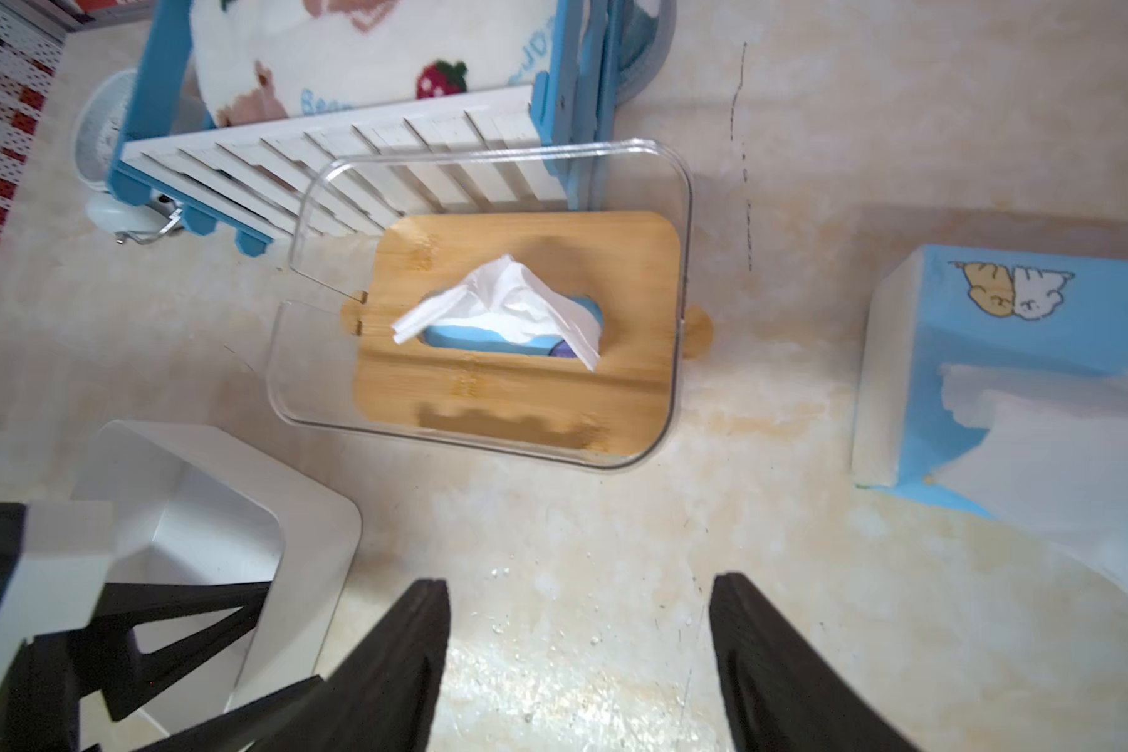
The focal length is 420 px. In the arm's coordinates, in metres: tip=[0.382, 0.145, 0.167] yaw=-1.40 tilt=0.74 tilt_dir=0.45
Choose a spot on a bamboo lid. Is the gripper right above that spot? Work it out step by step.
Bamboo lid: pixel (521, 396)
Spot straight below the gripper: (643, 533)
Error right in the image ≈ -0.049 m
Error up in the image ≈ 0.063 m
Image right, in the arm's axes = (cos(yaw), sin(yaw)) = (cos(-1.40), sin(-1.40)) = (0.170, -0.985)
Image up, in the arm's axes = (-sin(yaw), cos(yaw)) = (0.985, 0.170)
Move = error right × image right + error up × image up = -0.049 × (0.170, -0.985) + 0.063 × (0.985, 0.170) = (0.054, 0.059) m
Target = tip + move = (0.382, 0.145) + (0.054, 0.059) = (0.436, 0.204) m
Length of the move = √(0.054² + 0.059²) = 0.080 m
Lined up (within 0.02 m)? 0.080 ≥ 0.02, so no
